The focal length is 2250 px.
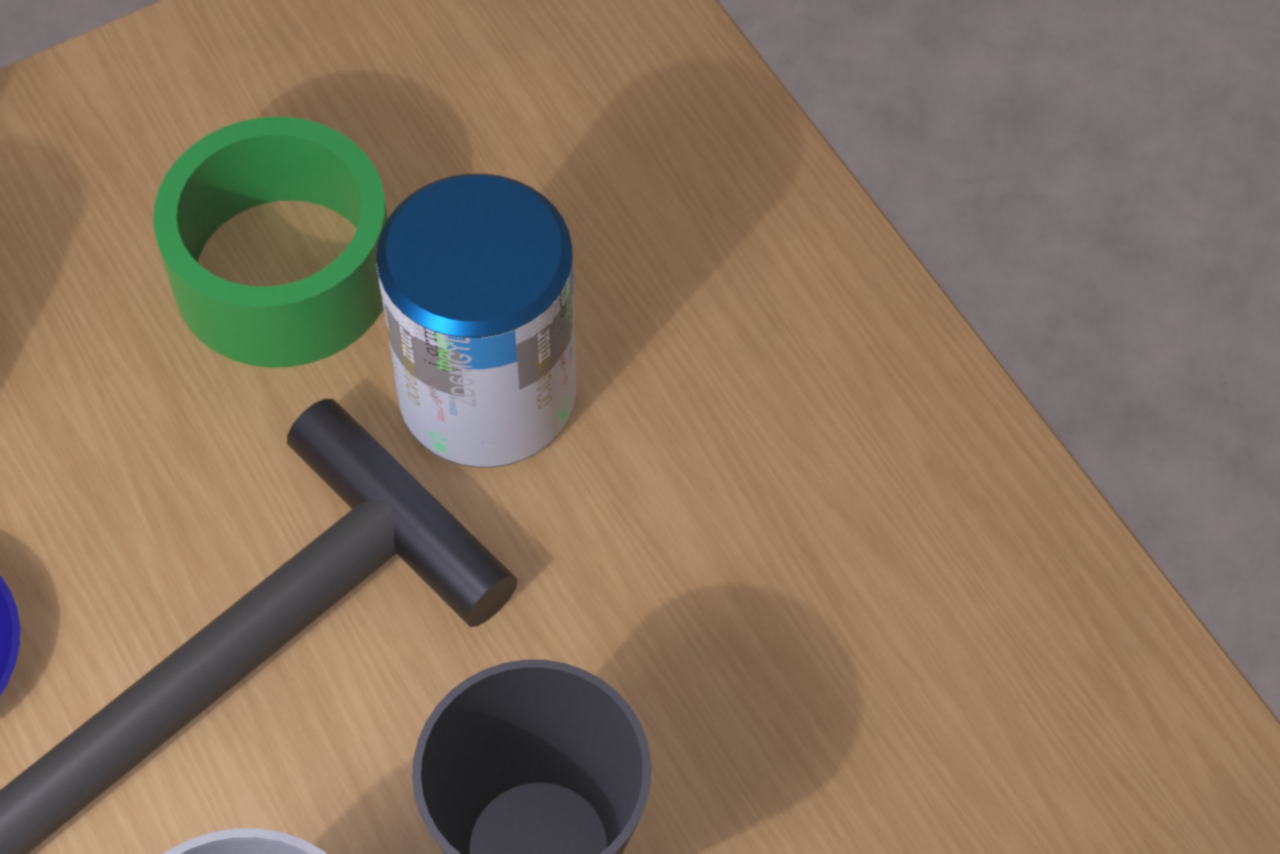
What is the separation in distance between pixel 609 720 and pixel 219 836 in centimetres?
14.2

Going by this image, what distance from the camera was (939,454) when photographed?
929 mm

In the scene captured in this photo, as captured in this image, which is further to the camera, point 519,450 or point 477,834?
point 519,450

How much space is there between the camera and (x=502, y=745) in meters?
0.825

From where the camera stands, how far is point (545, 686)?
31.40 inches

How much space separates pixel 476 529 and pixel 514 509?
1.8 centimetres

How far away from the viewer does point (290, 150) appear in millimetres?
955

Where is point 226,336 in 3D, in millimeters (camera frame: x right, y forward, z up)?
(-171, 930, 37)

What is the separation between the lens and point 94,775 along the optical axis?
83.4 cm

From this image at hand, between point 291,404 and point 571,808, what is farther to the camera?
point 291,404

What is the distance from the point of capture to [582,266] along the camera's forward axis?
0.973 m

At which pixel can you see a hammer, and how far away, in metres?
[266,619], 0.863 metres

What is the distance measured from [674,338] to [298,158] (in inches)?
7.00

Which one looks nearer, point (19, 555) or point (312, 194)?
point (19, 555)

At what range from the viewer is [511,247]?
0.845 m

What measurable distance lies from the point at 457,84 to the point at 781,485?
248mm

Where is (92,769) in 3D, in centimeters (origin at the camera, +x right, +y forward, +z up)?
(-20.3, 83.4, -12.7)

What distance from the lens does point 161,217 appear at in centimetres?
92.5
